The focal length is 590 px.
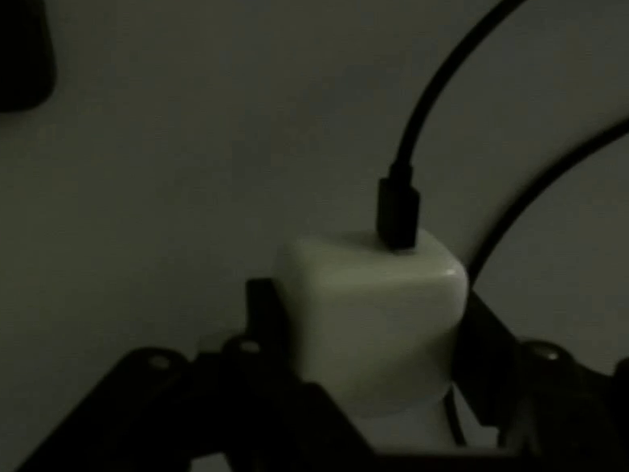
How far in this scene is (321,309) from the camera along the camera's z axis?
0.136 metres

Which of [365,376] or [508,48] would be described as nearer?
[365,376]

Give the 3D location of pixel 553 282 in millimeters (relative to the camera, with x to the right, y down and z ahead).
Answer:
(79, 16, 204)

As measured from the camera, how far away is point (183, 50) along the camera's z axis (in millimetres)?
179

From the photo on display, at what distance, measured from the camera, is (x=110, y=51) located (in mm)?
179

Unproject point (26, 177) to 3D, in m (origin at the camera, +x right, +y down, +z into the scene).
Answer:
(-0.097, -0.020, 0.191)

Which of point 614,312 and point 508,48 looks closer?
point 508,48

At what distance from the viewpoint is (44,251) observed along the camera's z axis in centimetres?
20.0

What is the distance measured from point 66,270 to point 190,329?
49mm

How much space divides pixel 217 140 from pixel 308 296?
7.5cm

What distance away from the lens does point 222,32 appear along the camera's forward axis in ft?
0.581

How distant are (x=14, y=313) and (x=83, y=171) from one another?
0.062 metres

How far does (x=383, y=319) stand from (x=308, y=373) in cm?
2.2

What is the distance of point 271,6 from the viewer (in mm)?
175

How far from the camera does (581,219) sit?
7.72 inches

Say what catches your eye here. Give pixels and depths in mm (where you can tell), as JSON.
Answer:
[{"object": "cable", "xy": [443, 81]}, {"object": "black connector", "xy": [399, 214], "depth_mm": 140}]

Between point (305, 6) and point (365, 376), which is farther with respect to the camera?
point (305, 6)

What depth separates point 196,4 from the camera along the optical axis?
17.4 centimetres
